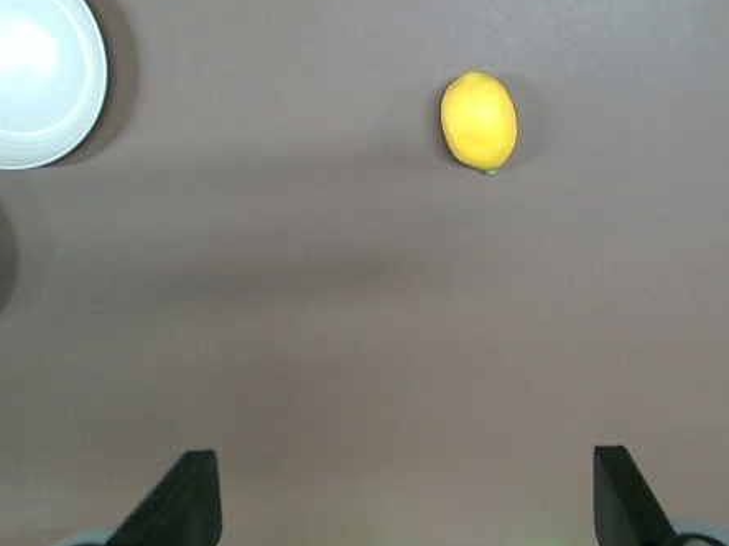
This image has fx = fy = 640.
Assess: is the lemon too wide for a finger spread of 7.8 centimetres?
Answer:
No
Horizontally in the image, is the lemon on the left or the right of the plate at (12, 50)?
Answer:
Right
